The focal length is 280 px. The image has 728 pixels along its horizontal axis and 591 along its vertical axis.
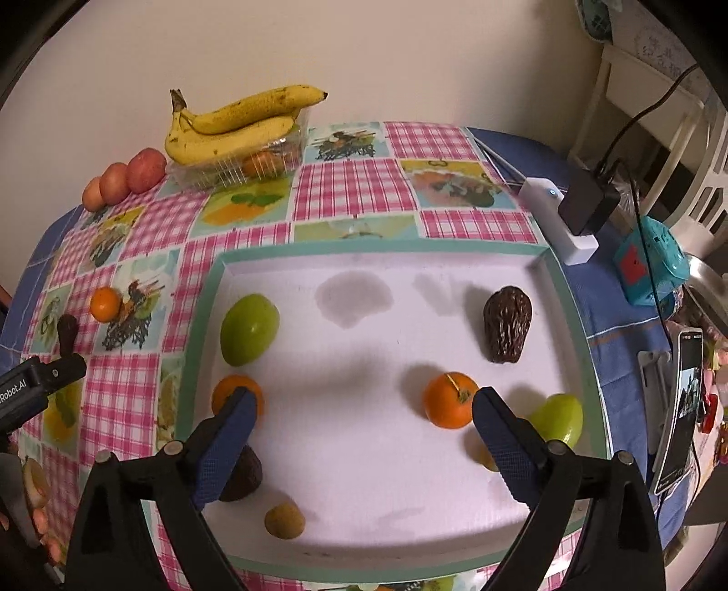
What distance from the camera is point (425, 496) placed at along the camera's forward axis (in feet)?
0.482

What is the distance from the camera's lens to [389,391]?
0.595 feet

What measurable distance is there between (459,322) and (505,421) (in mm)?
131

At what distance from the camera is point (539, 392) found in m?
0.175

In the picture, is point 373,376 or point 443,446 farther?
point 373,376

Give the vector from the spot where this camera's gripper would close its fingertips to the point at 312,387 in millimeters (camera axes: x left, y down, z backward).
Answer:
(36, 15, -54)

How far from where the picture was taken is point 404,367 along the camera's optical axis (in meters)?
0.189

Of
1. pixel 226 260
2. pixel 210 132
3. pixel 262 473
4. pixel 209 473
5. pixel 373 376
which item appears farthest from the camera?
pixel 210 132

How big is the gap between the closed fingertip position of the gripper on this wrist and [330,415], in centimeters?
5.9

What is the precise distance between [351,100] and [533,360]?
428 mm

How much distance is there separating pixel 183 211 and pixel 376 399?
1.039ft

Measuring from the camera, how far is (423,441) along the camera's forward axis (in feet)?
0.540

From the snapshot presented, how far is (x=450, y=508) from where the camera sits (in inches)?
5.57

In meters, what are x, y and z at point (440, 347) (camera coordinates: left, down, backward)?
(-0.056, 0.025, -0.195)

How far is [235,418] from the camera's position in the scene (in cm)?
8.8

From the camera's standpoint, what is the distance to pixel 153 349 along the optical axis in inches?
7.88

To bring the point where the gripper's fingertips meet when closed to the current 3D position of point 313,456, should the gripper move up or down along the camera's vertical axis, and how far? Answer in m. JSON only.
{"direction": "down", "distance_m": 0.056}

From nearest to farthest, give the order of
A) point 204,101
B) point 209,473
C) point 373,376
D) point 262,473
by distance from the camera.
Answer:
1. point 209,473
2. point 262,473
3. point 373,376
4. point 204,101

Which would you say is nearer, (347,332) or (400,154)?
(347,332)

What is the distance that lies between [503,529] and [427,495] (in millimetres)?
66

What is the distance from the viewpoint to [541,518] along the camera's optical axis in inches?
1.59

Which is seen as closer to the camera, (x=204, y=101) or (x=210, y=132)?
(x=210, y=132)

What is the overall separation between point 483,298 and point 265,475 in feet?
0.692

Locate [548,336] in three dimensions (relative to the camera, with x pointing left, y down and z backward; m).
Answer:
(-0.154, 0.020, -0.195)

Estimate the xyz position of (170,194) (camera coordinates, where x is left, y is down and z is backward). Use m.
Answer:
(0.285, -0.175, -0.314)

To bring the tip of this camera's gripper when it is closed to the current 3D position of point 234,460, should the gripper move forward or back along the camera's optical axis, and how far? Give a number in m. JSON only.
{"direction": "back", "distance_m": 0.048}

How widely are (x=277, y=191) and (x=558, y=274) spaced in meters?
0.297
